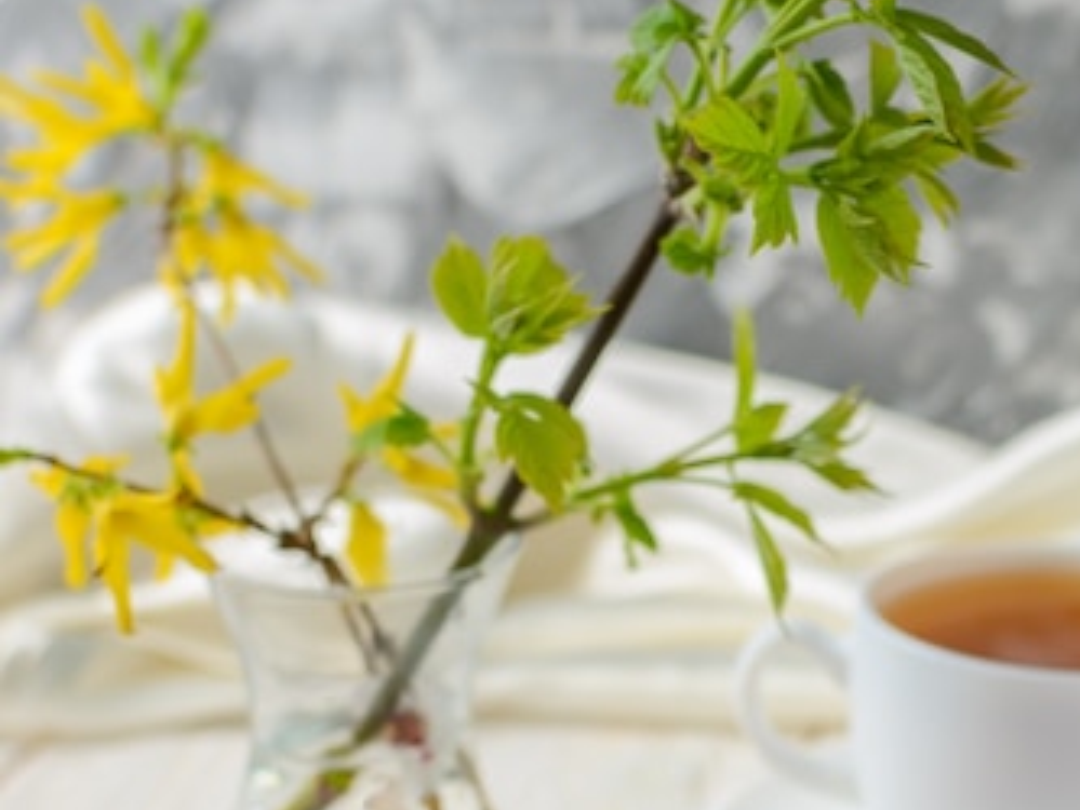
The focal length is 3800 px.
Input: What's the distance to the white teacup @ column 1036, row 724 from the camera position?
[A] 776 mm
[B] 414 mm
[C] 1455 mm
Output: [A]
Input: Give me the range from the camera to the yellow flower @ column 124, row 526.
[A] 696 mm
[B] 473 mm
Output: [A]
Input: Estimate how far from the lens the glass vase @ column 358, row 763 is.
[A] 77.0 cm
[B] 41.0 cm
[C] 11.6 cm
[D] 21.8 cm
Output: [A]
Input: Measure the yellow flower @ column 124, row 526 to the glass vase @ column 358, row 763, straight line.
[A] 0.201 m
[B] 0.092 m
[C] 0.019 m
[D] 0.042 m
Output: [B]
